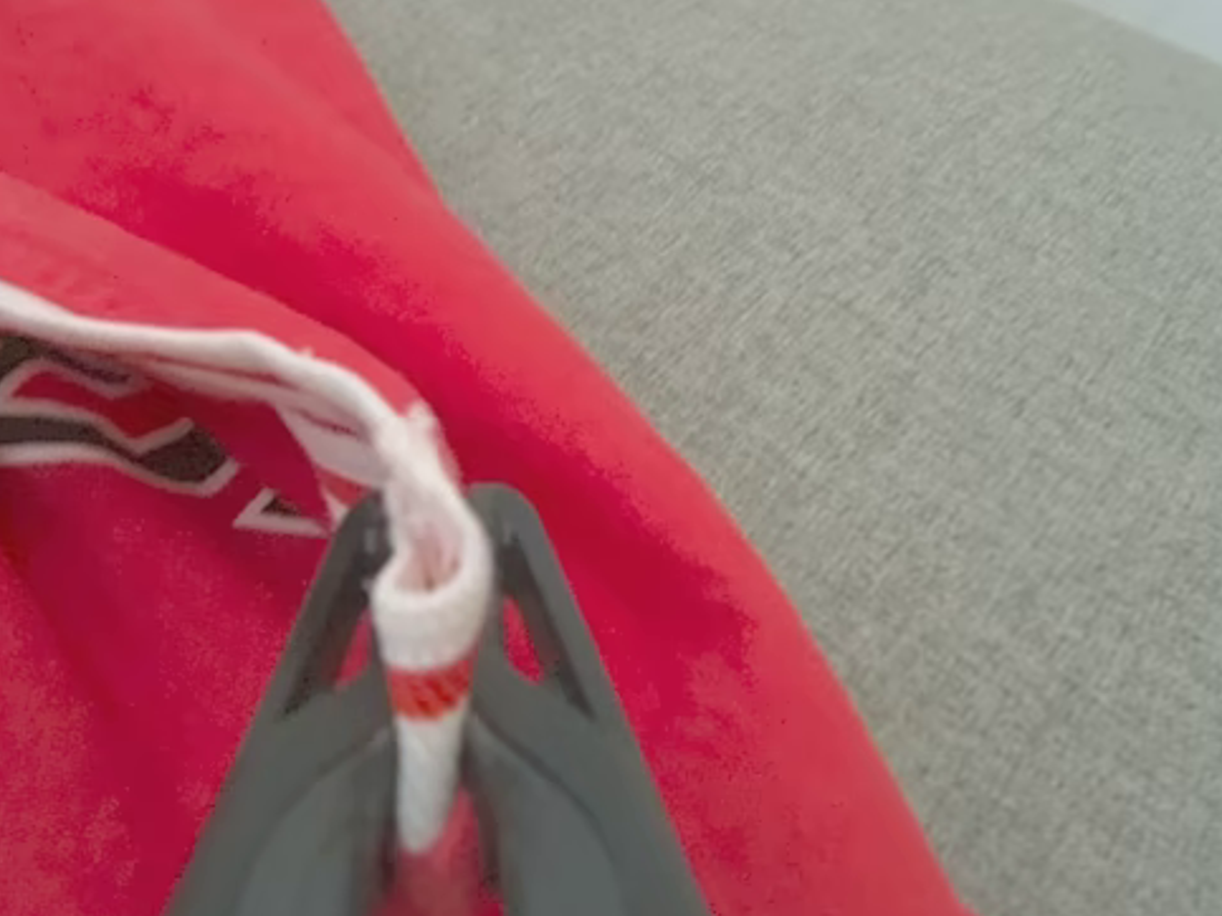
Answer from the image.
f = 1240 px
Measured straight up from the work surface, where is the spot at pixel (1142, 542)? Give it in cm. 0.0
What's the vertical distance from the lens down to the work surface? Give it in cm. 12.7
